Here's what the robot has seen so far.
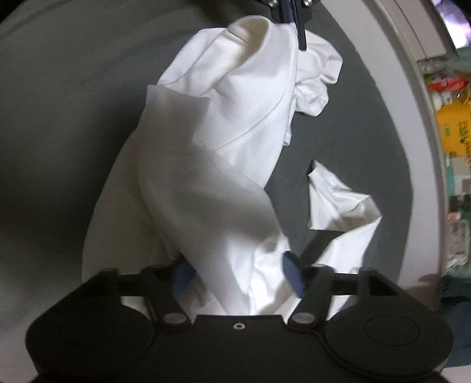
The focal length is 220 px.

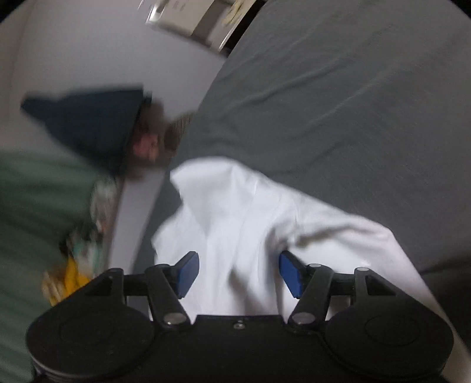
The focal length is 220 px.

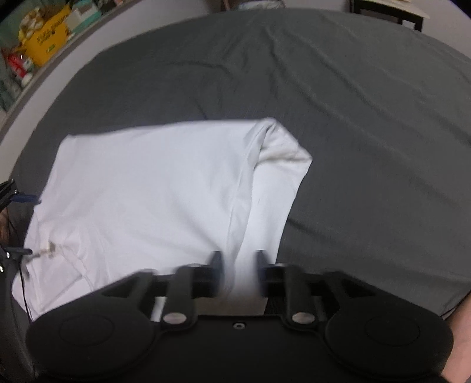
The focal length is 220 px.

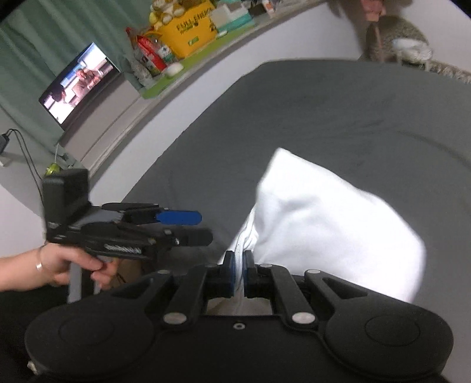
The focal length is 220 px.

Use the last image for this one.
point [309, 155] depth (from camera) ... 32.6 centimeters
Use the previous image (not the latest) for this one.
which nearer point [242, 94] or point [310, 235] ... point [310, 235]
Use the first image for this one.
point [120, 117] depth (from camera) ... 14.4 centimeters
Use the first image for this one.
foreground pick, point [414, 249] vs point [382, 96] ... point [382, 96]
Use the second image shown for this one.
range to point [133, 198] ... 130.1 centimeters
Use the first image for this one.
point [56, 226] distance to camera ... 11.7 centimeters
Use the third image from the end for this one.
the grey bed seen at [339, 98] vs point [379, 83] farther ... the grey bed seen at [339, 98]
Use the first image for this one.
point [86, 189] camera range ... 13.1 centimeters
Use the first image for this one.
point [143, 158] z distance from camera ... 11.8 centimeters
